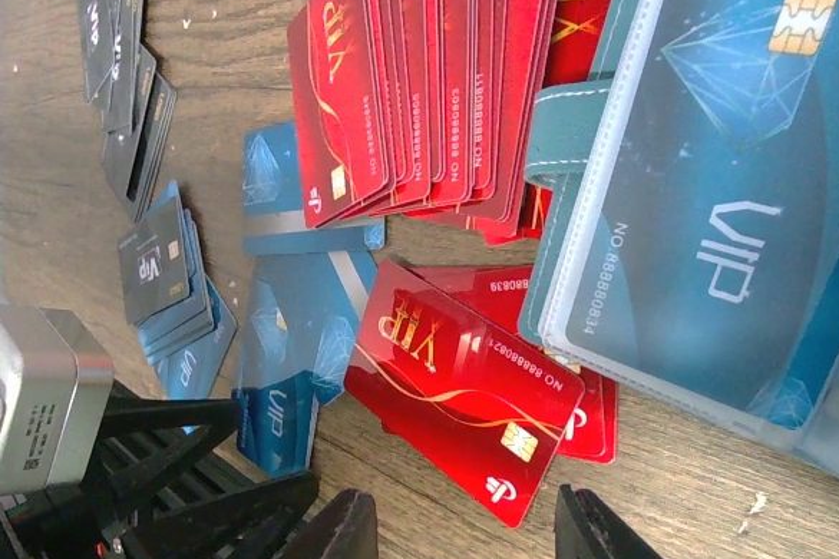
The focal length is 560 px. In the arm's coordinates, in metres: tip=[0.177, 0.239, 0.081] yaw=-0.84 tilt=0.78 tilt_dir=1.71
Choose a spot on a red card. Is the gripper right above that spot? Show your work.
Red card: pixel (476, 399)
Going straight down, the gripper lands at: (630, 443)
Error right in the image ≈ -0.049 m
Error up in the image ≈ 0.007 m
Image right, in the arm's axes = (cos(yaw), sin(yaw)) = (cos(-0.84), sin(-0.84)) = (0.667, -0.745)
Image up, in the arm's axes = (-sin(yaw), cos(yaw)) = (0.745, 0.667)
Move = error right * image right + error up * image up = -0.049 * (0.667, -0.745) + 0.007 * (0.745, 0.667) = (-0.027, 0.041) m
New position = tip + move = (0.177, 0.239) + (-0.027, 0.041) = (0.150, 0.280) m
Length of the move = sqrt((-0.027)^2 + 0.041^2) = 0.049 m
Lined up (within 0.02 m)? 0.049 >= 0.02, so no
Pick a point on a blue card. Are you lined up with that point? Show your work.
Blue card: pixel (276, 228)
Going straight down, the gripper lands at: (630, 443)
Error right in the image ≈ -0.152 m
Error up in the image ≈ 0.068 m
Image right, in the arm's axes = (cos(yaw), sin(yaw)) = (cos(-0.84), sin(-0.84)) = (0.667, -0.745)
Image up, in the arm's axes = (-sin(yaw), cos(yaw)) = (0.745, 0.667)
Move = error right * image right + error up * image up = -0.152 * (0.667, -0.745) + 0.068 * (0.745, 0.667) = (-0.051, 0.159) m
New position = tip + move = (0.177, 0.239) + (-0.051, 0.159) = (0.126, 0.398) m
Length of the move = sqrt((-0.051)^2 + 0.159^2) = 0.167 m
Lined up (within 0.02 m)? 0.167 >= 0.02, so no
